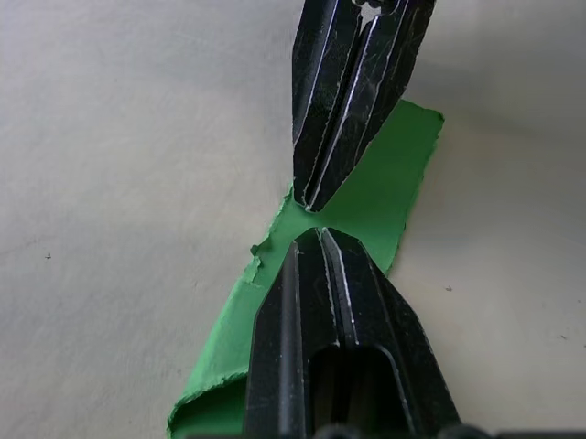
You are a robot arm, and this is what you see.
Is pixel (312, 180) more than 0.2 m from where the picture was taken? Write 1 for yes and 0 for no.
0
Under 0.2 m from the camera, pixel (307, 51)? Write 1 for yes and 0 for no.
1
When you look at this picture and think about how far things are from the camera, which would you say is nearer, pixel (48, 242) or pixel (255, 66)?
pixel (48, 242)
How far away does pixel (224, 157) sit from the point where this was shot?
0.113 m
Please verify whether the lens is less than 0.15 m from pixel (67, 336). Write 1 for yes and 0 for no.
1
